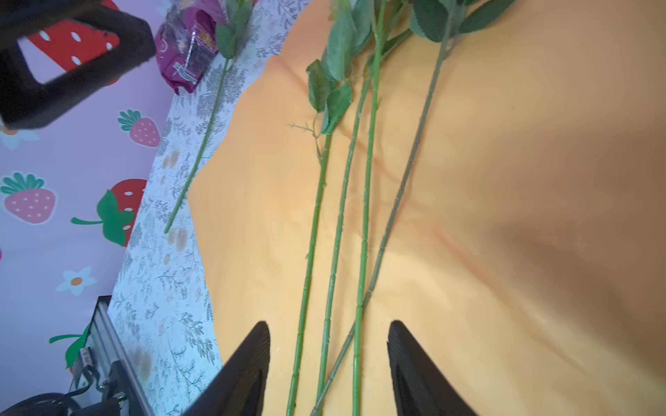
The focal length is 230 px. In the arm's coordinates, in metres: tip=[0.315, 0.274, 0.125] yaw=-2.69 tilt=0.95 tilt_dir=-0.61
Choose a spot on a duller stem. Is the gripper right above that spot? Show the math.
Duller stem: at (399, 195)
Going straight down, the gripper lands at: (406, 312)
Error right in the picture ~ 0.007 m, ignoring height (the point only appears left of the landing spot because of the viewpoint)
Error up in the picture ~ 0.086 m
Picture right, in the arm's axes = (cos(yaw), sin(yaw)) = (cos(-2.69), sin(-2.69)) = (-0.900, -0.436)
Picture up, in the arm's axes = (-sin(yaw), cos(yaw)) = (0.436, -0.900)
Move = error right * picture right + error up * picture up = 0.007 * (-0.900, -0.436) + 0.086 * (0.436, -0.900) = (0.031, -0.080) m
New position = tip + move = (0.315, 0.274) + (0.031, -0.080) = (0.346, 0.194) m
Length of the move = sqrt(0.031**2 + (-0.080)**2) = 0.086 m
Lined up (within 0.02 m)? 0.086 >= 0.02, so no
